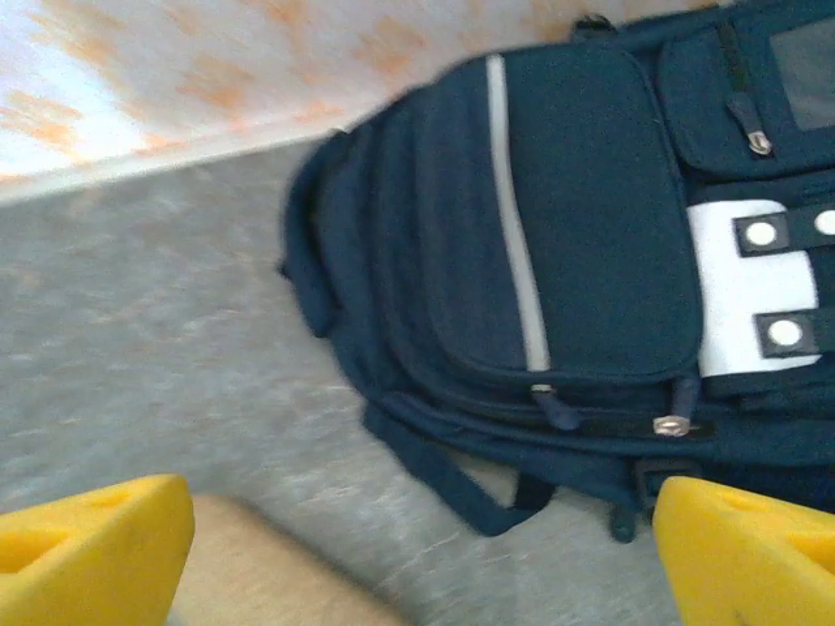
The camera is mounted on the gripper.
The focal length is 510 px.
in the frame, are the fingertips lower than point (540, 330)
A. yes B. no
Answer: A
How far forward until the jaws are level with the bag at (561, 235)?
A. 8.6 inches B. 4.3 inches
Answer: A
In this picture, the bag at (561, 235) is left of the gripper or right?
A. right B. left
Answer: A
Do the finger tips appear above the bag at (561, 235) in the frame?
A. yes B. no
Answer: B
